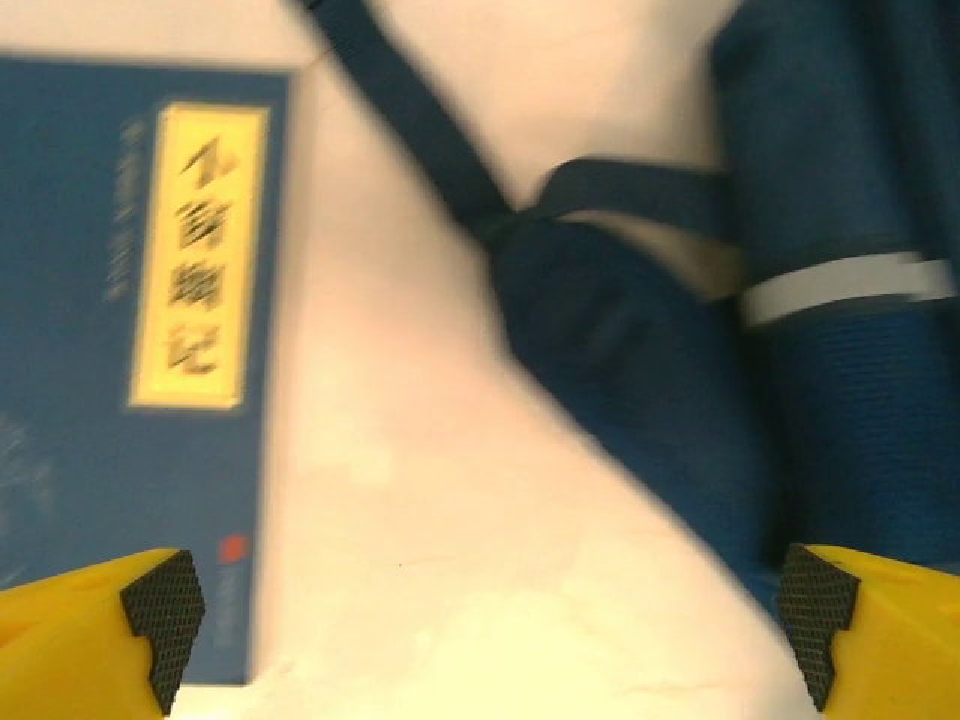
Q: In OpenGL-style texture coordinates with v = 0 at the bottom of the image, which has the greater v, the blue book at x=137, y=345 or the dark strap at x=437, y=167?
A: The dark strap
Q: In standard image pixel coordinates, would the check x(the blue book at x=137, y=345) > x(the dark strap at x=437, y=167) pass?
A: No
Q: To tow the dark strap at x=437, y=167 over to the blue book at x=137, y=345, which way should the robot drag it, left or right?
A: Left
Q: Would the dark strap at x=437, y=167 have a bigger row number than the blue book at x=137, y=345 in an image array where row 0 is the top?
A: No
